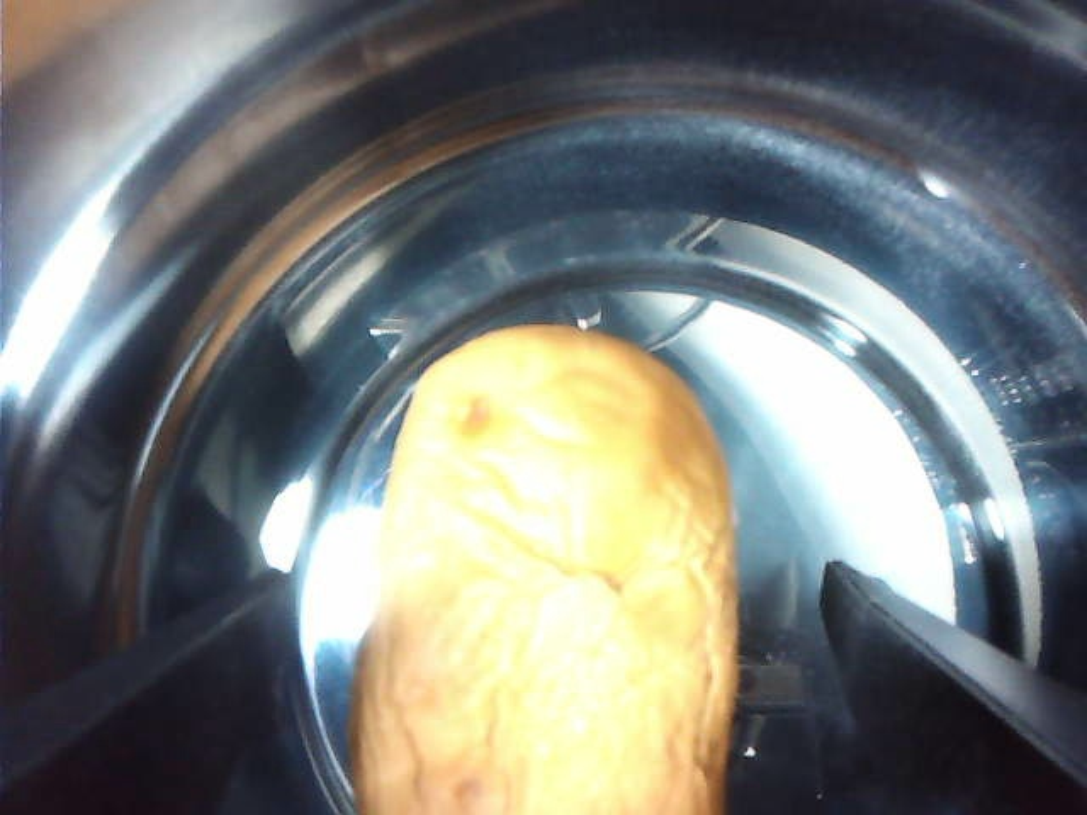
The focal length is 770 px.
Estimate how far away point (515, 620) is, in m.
0.087
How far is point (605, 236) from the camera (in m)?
0.147
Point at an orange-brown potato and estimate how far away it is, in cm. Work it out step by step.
Position in the image: (546, 493)
Edge pixels: (376, 569), (736, 569)
Size in the image = 736 − 376 = 360 px
Physical size ≈ 4.5 cm
Distance = focal length × physical size / size in the image = 770 × 4.5 / 360 = 9.6 cm
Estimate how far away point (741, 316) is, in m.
0.153
